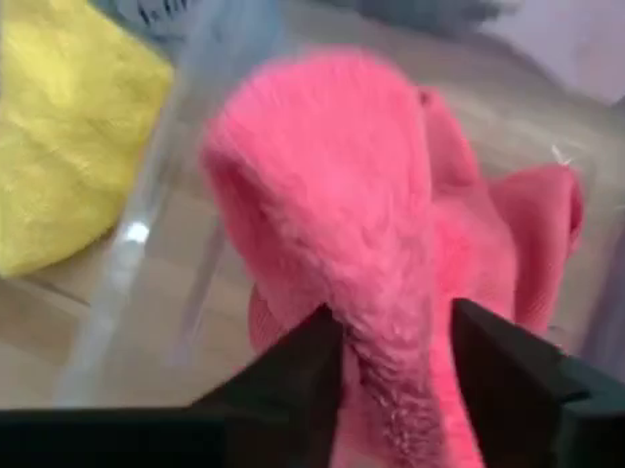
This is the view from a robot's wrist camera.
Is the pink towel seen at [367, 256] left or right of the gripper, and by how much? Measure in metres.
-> Left 0.009 m.
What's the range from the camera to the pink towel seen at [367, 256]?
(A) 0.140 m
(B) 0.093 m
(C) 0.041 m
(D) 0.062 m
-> B
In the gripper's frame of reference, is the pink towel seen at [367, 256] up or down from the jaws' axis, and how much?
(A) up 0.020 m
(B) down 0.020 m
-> A
